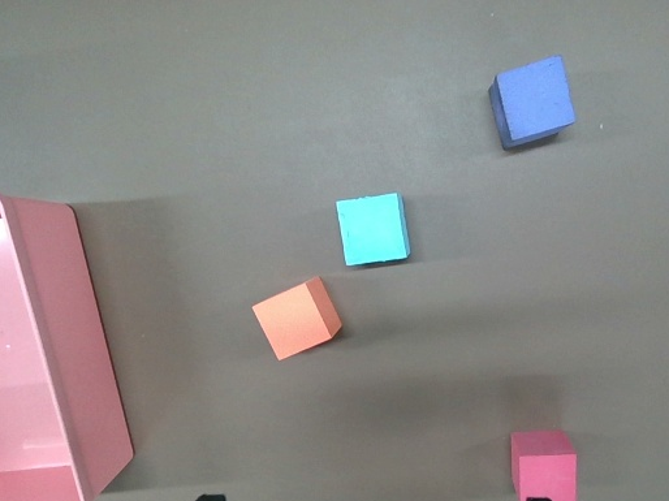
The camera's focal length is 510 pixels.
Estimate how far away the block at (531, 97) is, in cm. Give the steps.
True span ≈ 6.1 cm
Endpoints: (522, 66), (542, 136)
Span in the image = √((542 − 522)² + (136 − 66)²) = 73 px
Distance from the camera = focal length × true span / span in the image = 510 × 6.1 / 73 = 42.6 cm
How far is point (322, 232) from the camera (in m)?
0.531
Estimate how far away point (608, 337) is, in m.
0.545
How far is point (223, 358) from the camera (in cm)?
56.5
